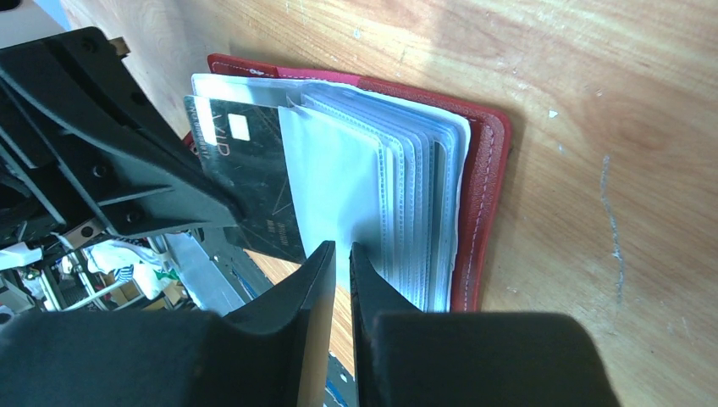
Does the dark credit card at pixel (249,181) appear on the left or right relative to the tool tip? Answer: left
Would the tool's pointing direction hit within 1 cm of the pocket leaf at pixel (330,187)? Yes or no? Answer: no
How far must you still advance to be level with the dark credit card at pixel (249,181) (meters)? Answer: around 0.03 m
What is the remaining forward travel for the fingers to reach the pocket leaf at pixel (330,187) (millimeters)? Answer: around 14 mm
